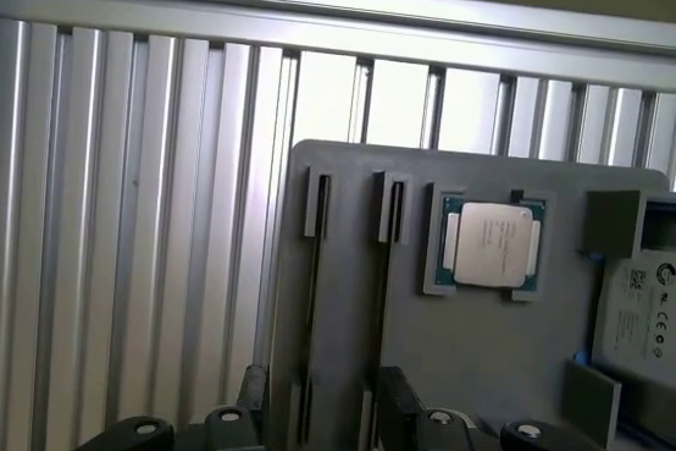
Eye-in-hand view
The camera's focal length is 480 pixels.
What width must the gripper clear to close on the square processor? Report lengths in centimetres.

5.1

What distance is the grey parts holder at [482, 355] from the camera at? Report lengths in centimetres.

26.2

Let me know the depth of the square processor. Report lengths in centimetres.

24.4

